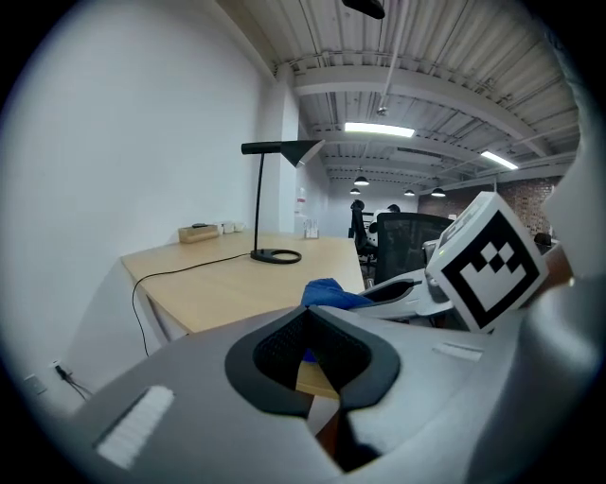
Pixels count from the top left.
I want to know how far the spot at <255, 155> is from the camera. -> 139 cm
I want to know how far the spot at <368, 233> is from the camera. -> 210 cm
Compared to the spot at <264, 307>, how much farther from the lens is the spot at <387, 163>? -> 388 cm
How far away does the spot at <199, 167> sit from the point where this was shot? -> 82 cm
